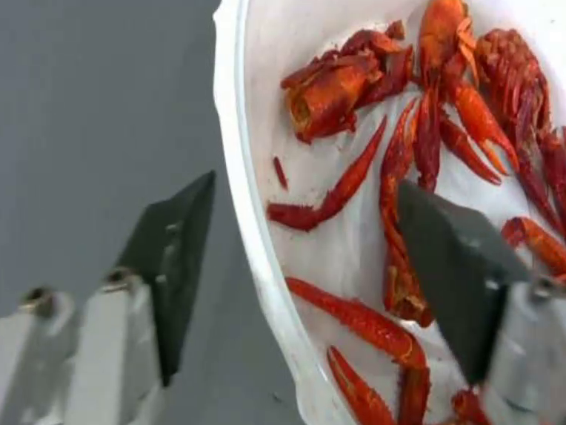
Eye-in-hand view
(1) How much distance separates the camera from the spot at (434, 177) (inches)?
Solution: 7.7in
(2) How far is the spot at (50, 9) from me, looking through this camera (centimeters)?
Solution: 20.2cm
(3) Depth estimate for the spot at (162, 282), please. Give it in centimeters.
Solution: 8.0cm
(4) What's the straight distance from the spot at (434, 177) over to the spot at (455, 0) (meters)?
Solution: 0.082m
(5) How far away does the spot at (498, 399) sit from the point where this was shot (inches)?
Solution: 3.2in
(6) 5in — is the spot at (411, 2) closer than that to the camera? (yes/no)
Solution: No
